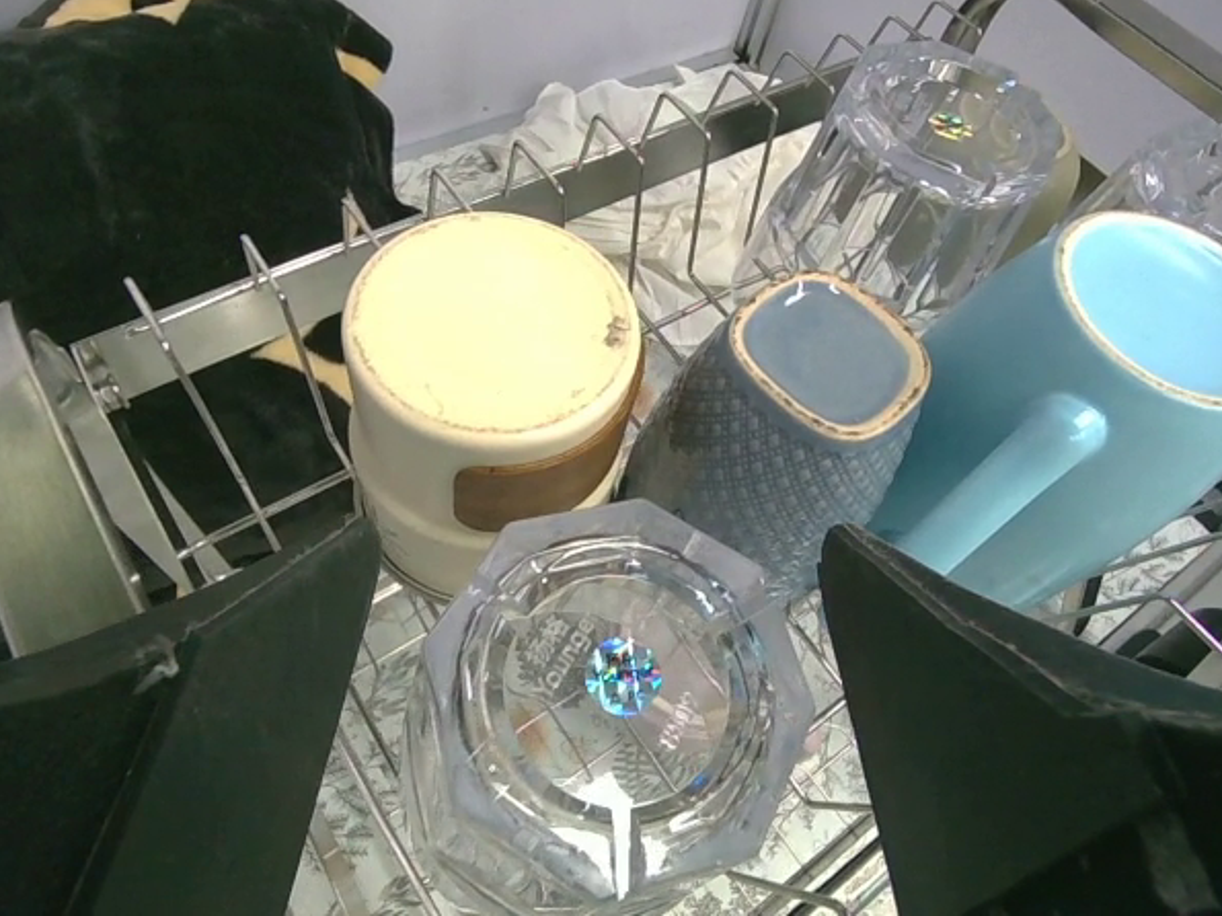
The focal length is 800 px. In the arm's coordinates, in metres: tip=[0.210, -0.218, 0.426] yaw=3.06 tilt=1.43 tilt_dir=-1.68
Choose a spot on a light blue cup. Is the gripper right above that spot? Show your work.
Light blue cup: pixel (1093, 393)
Spot straight below the gripper: (589, 535)
Offset right in the image ≈ 0.108 m
Offset up in the image ≈ 0.034 m
Image right, in the arm's axes = (cos(yaw), sin(yaw)) = (cos(3.06), sin(3.06)) = (-0.997, 0.082)
Image up, in the arm's axes = (-sin(yaw), cos(yaw)) = (-0.082, -0.997)
Move = offset right × image right + offset up × image up = 0.108 × (-0.997, 0.082) + 0.034 × (-0.082, -0.997) = (-0.110, -0.025) m
New position = tip + move = (0.210, -0.218) + (-0.110, -0.025) = (0.100, -0.243) m
Distance to move = √((-0.110)² + (-0.025)²) = 0.113 m
Lined up (within 0.02 m)? 0.113 ≥ 0.02, so no
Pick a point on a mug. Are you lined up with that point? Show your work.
Mug: pixel (775, 442)
Spot straight below the gripper: (589, 535)
Offset right in the image ≈ 0.041 m
Offset up in the image ≈ 0.026 m
Image right, in the arm's axes = (cos(yaw), sin(yaw)) = (cos(3.06), sin(3.06)) = (-0.997, 0.082)
Image up, in the arm's axes = (-sin(yaw), cos(yaw)) = (-0.082, -0.997)
Move = offset right × image right + offset up × image up = 0.041 × (-0.997, 0.082) + 0.026 × (-0.082, -0.997) = (-0.043, -0.023) m
New position = tip + move = (0.210, -0.218) + (-0.043, -0.023) = (0.167, -0.241) m
Distance to move = √((-0.043)² + (-0.023)²) = 0.049 m
Lined up (within 0.02 m)? 0.049 ≥ 0.02, so no
